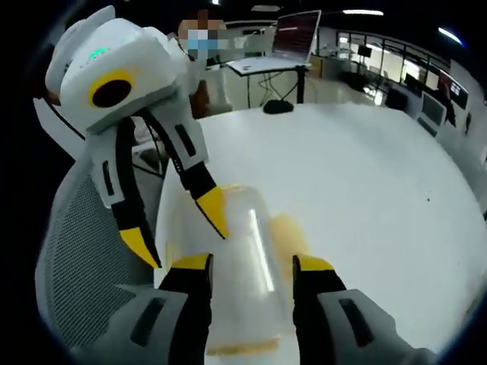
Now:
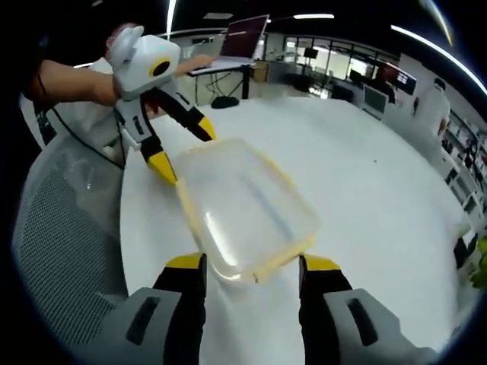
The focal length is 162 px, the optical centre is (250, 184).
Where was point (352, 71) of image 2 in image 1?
[407, 75]
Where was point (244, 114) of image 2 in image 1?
[295, 123]
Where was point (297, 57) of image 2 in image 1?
[351, 54]
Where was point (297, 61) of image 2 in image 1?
[352, 58]
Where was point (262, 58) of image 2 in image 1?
[316, 53]
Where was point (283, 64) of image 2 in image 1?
[337, 60]
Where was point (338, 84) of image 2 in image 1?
[393, 86]
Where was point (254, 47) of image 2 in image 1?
[309, 45]
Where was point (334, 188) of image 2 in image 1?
[379, 235]
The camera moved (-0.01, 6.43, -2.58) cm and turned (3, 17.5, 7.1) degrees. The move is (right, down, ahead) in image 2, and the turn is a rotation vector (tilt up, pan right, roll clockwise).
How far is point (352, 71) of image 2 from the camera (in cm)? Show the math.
In image 1: (407, 75)
Lens distortion: too large to triangulate
Estimated depth ≈ 287.1 cm
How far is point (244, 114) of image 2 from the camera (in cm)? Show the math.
In image 1: (295, 123)
Lens distortion: too large to triangulate
Estimated depth ≈ 46.6 cm
